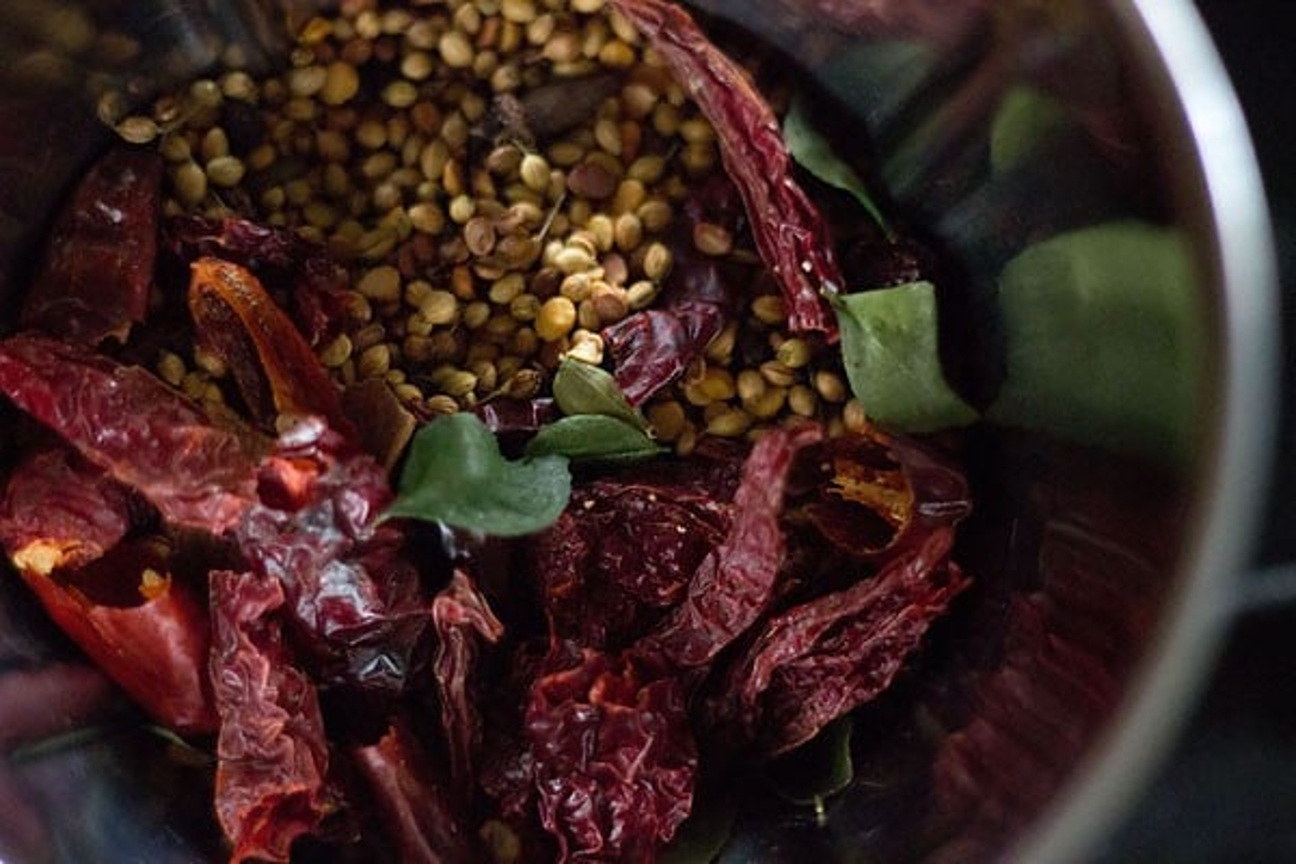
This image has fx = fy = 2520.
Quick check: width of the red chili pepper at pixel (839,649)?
1.4 centimeters
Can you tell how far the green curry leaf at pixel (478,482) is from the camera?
29.2 centimeters
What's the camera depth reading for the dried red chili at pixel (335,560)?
29.3 centimeters
